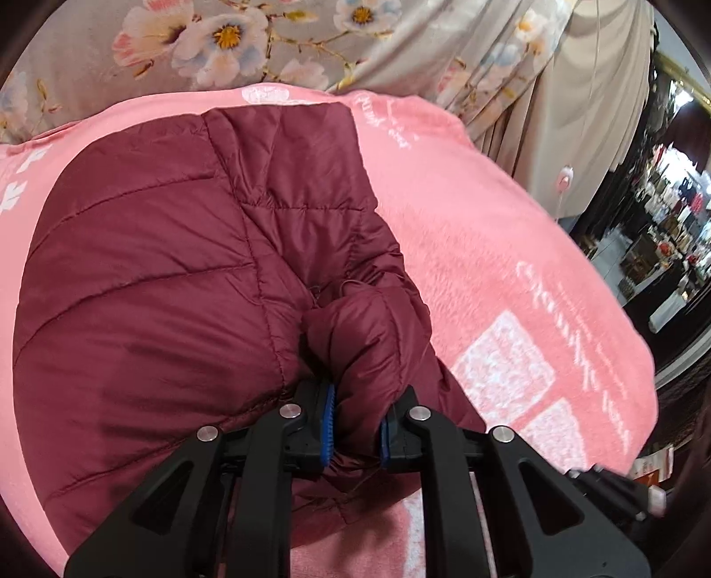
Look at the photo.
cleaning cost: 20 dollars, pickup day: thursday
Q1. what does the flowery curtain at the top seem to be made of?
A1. it looks like it's made of fabric.

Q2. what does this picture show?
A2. a black gripper is pinching a dark red quilted piece of clothing that's lying on a pink cloth.

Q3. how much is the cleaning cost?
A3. the cleaning cost is 20 dollars.

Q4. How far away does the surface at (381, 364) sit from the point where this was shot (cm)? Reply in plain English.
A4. I'd say 8.7 centimeters.

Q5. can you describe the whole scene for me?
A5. a puffy maroon garment lies on a pink cloth with white patterns, and a black two-fingered gripper has hold of part of it. behind it hangs a floral curtain next to a plain beige one. off to the right there's a cluttered area full of small items.

